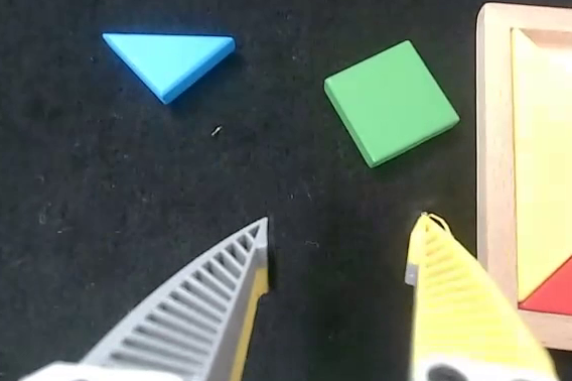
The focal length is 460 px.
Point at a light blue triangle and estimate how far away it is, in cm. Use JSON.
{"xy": [171, 60], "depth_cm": 16.4}
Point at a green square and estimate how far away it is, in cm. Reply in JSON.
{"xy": [391, 100], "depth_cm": 15.9}
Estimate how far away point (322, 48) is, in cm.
17.4
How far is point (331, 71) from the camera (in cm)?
17.1
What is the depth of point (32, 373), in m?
0.14
